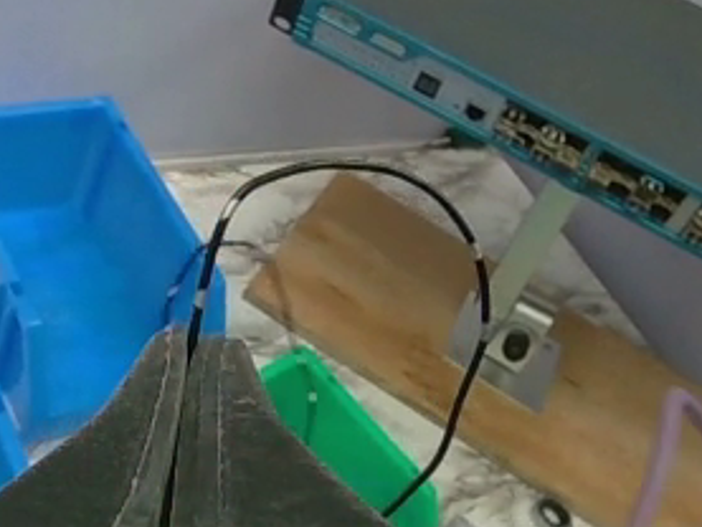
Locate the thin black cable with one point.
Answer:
(401, 176)

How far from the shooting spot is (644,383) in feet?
3.21

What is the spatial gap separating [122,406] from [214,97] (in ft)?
2.73

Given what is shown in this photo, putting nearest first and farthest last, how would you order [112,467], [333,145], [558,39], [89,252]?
[112,467], [558,39], [89,252], [333,145]

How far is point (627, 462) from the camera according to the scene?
0.90 metres

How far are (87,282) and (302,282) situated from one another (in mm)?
192

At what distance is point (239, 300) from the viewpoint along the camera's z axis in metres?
0.85

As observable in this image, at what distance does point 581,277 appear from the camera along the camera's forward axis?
107.8cm

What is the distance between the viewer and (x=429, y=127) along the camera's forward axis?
112.2 centimetres

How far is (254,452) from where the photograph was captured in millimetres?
95

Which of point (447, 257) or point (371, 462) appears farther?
point (447, 257)

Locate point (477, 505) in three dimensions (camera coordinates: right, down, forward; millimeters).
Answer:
(99, 193, 812)

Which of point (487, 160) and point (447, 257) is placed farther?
point (487, 160)

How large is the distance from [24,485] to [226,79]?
84.7cm

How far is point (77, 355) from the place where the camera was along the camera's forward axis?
74.2 cm

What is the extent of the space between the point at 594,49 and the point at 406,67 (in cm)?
15.3

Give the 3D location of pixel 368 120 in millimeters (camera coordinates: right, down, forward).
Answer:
(17, -153, 1062)

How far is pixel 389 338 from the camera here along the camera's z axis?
0.88 metres
